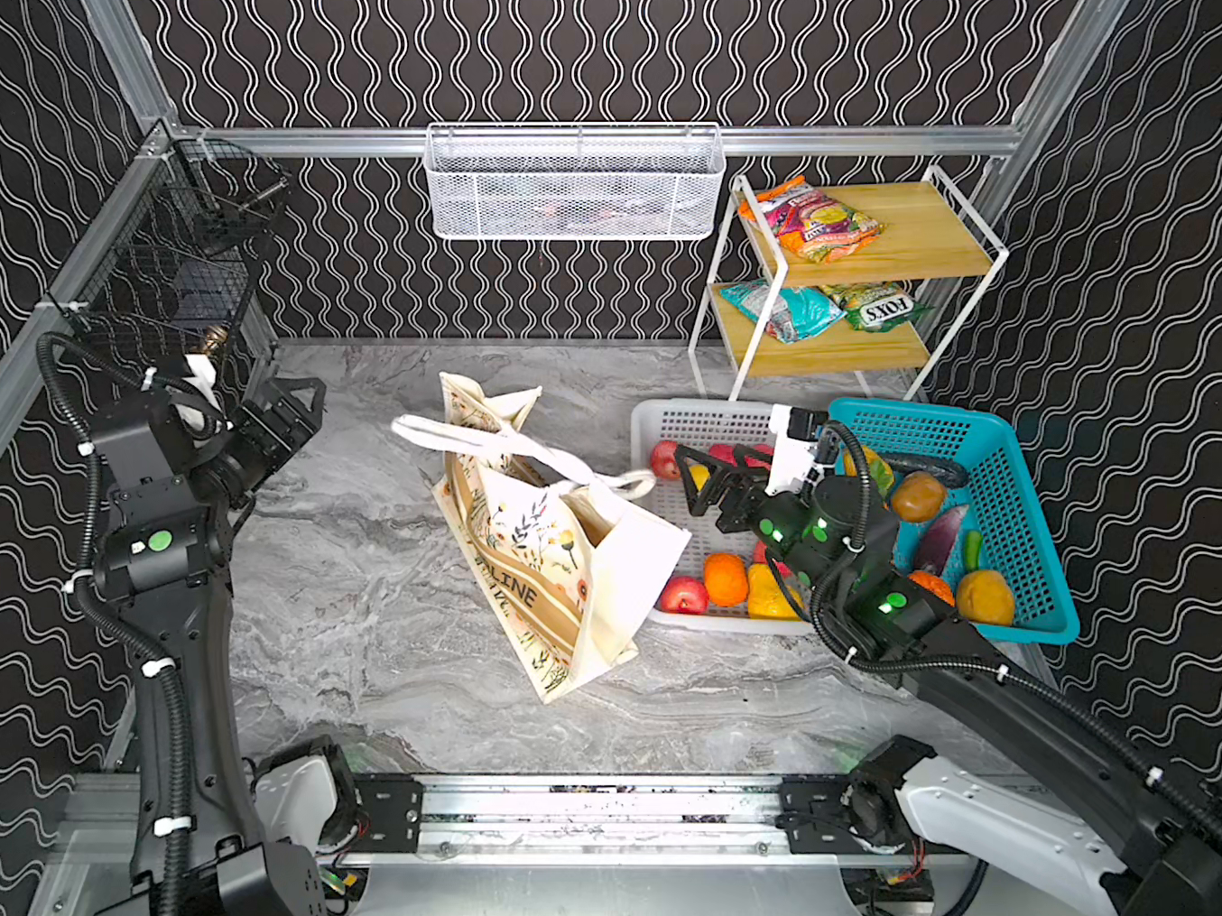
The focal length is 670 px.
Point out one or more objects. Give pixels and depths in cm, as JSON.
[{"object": "cream canvas grocery bag", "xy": [568, 583], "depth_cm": 74.6}, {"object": "teal plastic basket", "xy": [981, 446], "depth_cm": 101.1}, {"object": "teal snack bag lower shelf", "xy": [794, 314], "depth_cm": 101.8}, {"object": "white wooden two-tier shelf", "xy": [802, 300], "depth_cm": 101.7}, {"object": "dark green cucumber", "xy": [953, 476], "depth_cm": 100.4}, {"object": "brown potato", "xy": [917, 497], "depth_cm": 96.6}]
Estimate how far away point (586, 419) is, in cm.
113.8
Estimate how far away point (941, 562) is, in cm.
92.2
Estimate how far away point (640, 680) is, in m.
0.860
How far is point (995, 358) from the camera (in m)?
1.020
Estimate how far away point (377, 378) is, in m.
1.174
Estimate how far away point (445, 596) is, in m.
0.929
